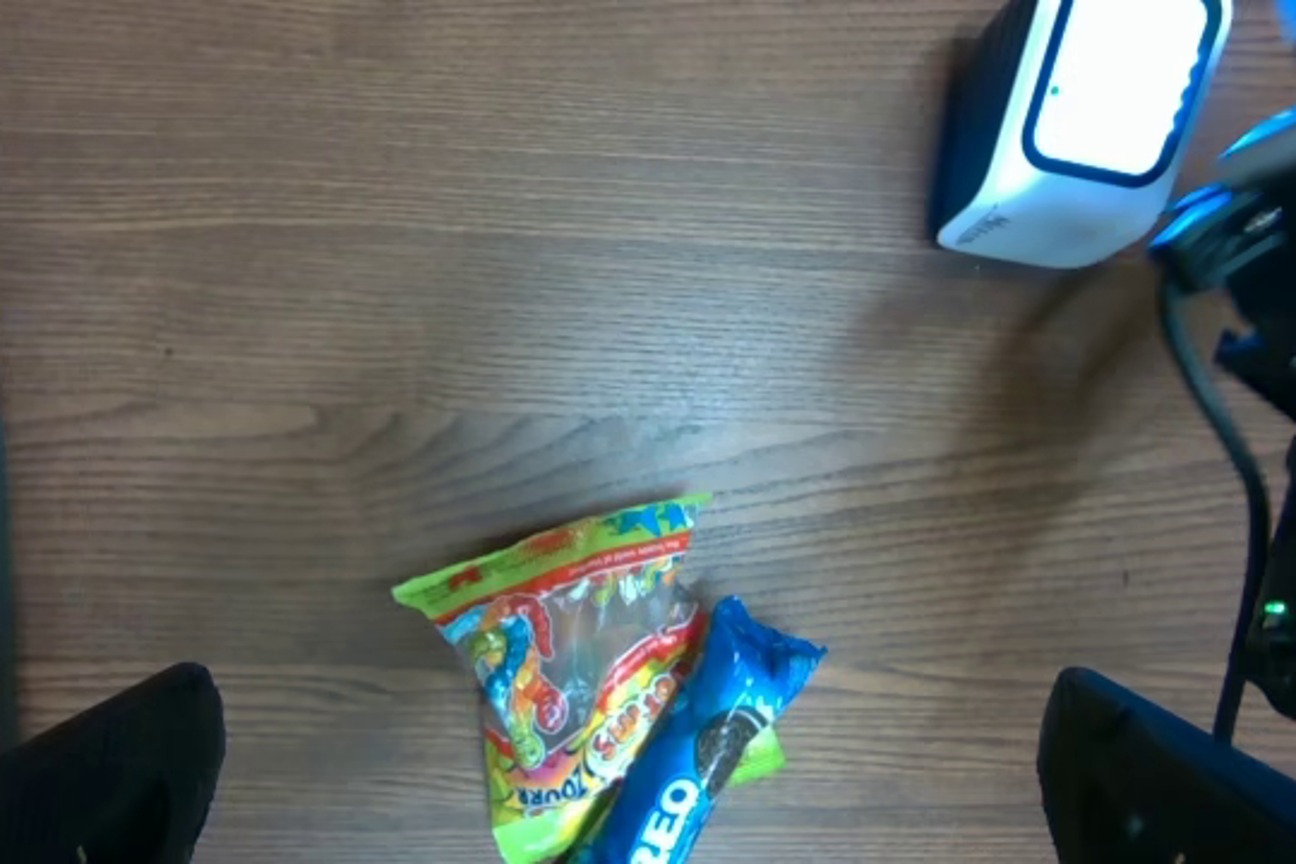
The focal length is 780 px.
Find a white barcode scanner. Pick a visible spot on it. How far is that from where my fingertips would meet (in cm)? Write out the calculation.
Where the fingertips would meet: at (613, 710), depth: about 9.5 cm
White barcode scanner: at (1078, 87), depth: about 34.0 cm
Ahead = object depth - fingertip depth = 34.0 - 9.5 = 24.5 cm
Right of the fingertips: about 20.2 cm
Down from the fingertips: about -18.7 cm
Straight-line distance = sqrt(ahead^2 + right^2 + down^2) = sqrt(24.5^2 + 20.2^2 + (-18.7)^2) = 36.9 cm
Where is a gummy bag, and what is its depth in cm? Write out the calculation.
Position in the image: (565, 615)
Opposite edges: (546, 534), (629, 764)
Apparent span = sqrt((629 - 546)^2 + (764 - 534)^2) = 245 px
True span: about 11.1 cm
Distance = focal length * true span / apparent span = 780 * 11.1 / 245 = 35.3 cm
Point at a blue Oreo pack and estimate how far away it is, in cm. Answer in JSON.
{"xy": [747, 682], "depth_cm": 33.7}
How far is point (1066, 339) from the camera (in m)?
0.417
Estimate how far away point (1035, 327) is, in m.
0.415
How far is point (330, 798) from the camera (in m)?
0.370
